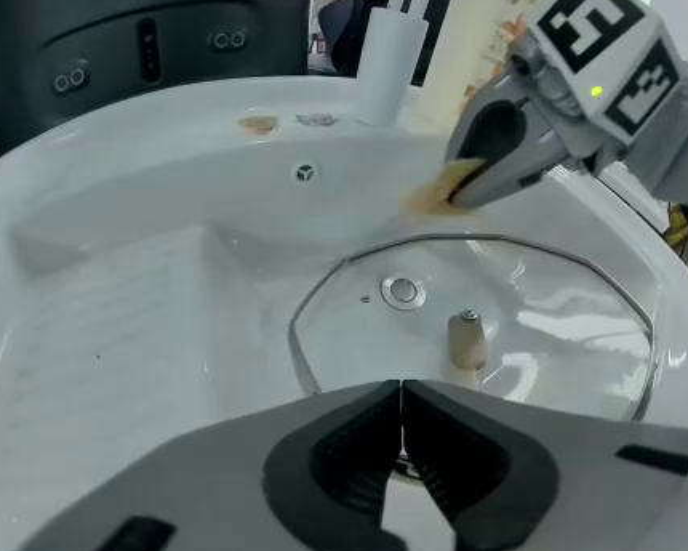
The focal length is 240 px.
**Question:** Pixel [260, 132] from pixel [288, 207], distance?
(A) 2 in (B) 3 in
**Answer:** B

**Question:** i need the depth for pixel [421, 138]
(A) 6 in (B) 15 in (C) 9 in
**Answer:** C

**Question:** Give me the depth of pixel [469, 279].
(A) 6 in (B) 12 in (C) 24 in (D) 50 in
**Answer:** B

**Question:** Looking at this photo, what's the depth of pixel [429, 327]?
(A) 21 in (B) 11 in
**Answer:** B

**Question:** Find which of pixel [260, 132] and pixel [252, 253] lies farther from the camera.
(A) pixel [260, 132] (B) pixel [252, 253]
**Answer:** B

**Question:** is pixel [288, 207] behind pixel [568, 114] depth-wise
(A) No (B) Yes
**Answer:** B

